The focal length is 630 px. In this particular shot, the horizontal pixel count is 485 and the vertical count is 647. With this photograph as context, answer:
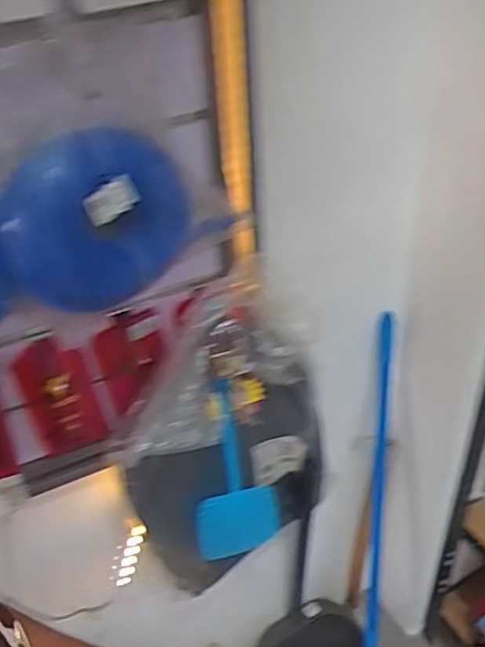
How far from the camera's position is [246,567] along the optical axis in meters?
1.18

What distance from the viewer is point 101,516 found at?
887 millimetres

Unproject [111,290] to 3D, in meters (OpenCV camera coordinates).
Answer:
(-0.136, -0.034, 0.646)

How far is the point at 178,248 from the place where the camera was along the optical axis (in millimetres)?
682

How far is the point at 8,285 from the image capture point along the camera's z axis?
606 millimetres

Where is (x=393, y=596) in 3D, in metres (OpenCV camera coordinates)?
(0.330, 0.596, 1.347)

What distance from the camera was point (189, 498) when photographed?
2.836 feet

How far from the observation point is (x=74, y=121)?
1.956ft

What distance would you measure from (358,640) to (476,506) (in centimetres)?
41.0

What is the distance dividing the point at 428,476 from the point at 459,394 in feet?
0.72

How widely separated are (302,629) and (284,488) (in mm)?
512

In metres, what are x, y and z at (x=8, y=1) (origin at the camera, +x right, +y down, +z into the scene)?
(-0.195, -0.267, 0.530)

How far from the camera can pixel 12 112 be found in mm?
586

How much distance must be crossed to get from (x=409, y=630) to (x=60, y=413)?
0.99 m

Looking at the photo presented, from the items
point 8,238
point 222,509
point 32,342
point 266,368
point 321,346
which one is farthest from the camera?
point 321,346

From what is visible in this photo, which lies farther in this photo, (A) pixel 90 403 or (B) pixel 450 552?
(B) pixel 450 552

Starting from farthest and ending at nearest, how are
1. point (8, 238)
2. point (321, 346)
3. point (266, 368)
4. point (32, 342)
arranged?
point (321, 346), point (266, 368), point (32, 342), point (8, 238)

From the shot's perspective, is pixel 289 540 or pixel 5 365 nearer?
pixel 5 365

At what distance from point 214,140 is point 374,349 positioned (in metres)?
0.51

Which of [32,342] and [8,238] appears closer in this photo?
[8,238]

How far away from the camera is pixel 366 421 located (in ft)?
3.73

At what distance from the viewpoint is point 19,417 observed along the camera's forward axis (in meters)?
0.78

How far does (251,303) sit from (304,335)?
0.09 m
